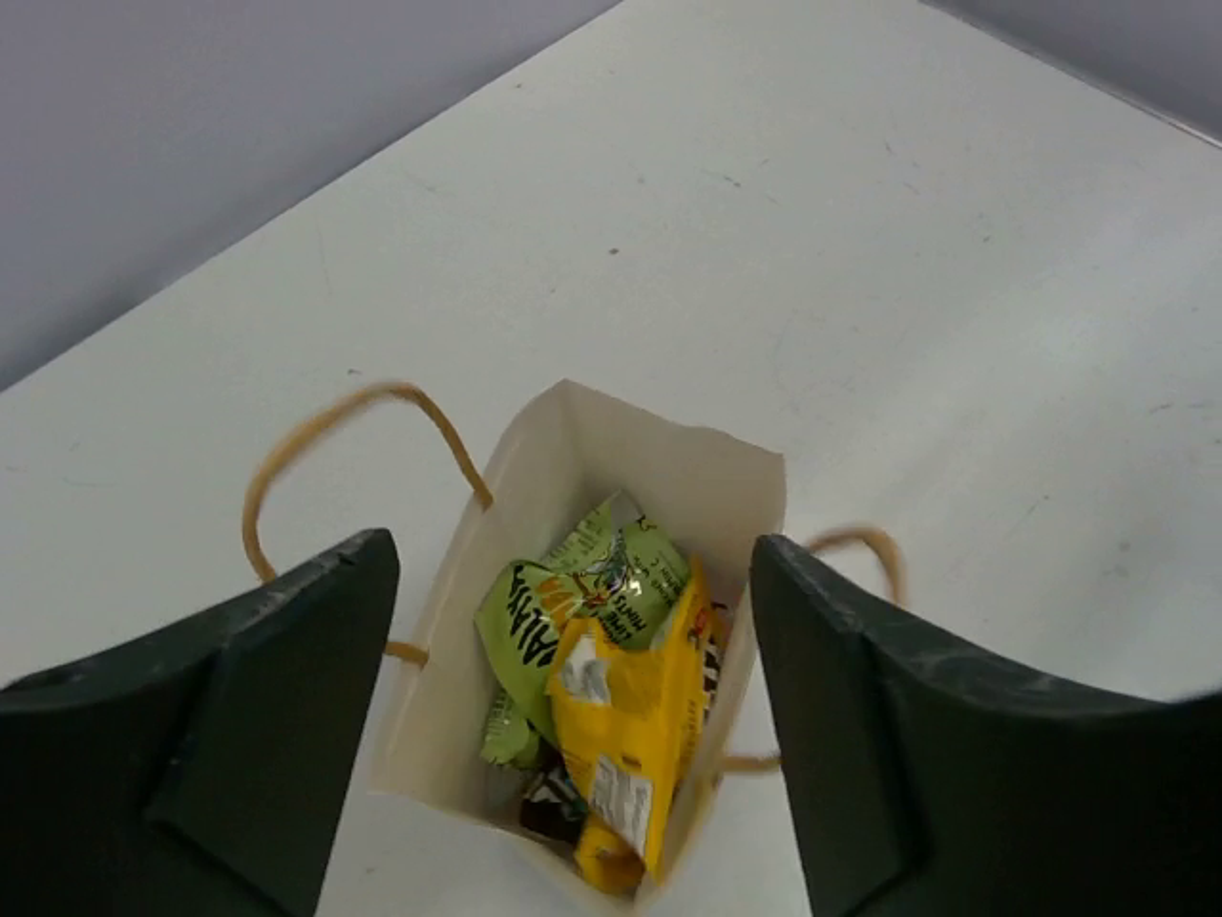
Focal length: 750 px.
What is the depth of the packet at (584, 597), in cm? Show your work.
Actual span ≈ 8.7 cm
Edge pixels: (502, 685), (654, 524)
Span in pixels = √((654 − 502)² + (685 − 524)²) = 221 px
Distance = focal length × actual span / span in pixels = 750 × 8.7 / 221 = 29.5 cm
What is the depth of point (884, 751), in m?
0.080
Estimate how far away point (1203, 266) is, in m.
0.511
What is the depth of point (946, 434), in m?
0.470
